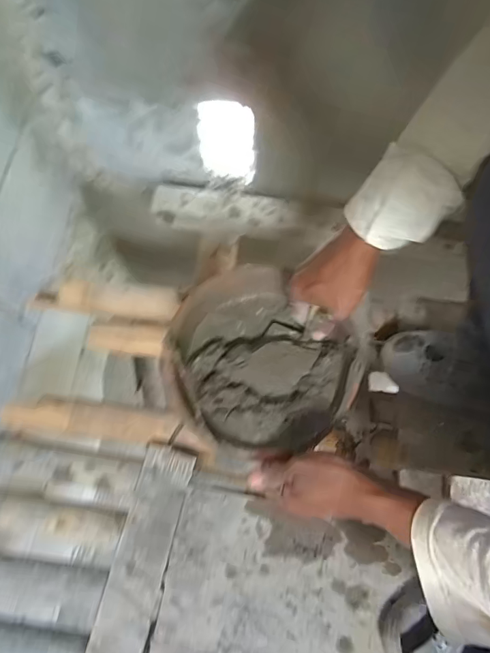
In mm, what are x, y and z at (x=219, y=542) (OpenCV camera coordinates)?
(-36, 305, 586)

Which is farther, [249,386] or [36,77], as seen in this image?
[36,77]

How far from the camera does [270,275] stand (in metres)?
0.584

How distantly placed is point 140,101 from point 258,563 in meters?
0.767

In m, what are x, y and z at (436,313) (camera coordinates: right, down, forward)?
(0.322, -0.018, 0.714)

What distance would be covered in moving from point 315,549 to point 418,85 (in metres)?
0.701

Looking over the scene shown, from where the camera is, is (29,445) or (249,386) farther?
(29,445)

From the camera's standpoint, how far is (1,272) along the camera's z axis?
0.731 meters

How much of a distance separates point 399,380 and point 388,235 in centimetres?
31.0

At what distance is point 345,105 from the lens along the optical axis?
727 mm

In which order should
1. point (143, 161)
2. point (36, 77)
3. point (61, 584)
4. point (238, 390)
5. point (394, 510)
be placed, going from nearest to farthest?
1. point (394, 510)
2. point (238, 390)
3. point (61, 584)
4. point (36, 77)
5. point (143, 161)

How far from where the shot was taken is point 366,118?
737 mm

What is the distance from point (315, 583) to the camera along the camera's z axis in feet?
1.856

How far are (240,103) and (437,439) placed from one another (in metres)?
0.640

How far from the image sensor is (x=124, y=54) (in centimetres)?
71.6

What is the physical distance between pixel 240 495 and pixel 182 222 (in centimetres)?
49.5

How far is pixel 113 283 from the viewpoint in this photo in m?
1.153

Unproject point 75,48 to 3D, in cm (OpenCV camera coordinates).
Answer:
(-25.7, -42.2, 71.6)

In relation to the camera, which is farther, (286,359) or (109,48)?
(109,48)

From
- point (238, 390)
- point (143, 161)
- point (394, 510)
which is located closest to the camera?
point (394, 510)

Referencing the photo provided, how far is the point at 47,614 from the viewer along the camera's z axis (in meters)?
0.585

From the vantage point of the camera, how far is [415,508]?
0.359 metres

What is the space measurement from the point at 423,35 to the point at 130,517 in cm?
77.9
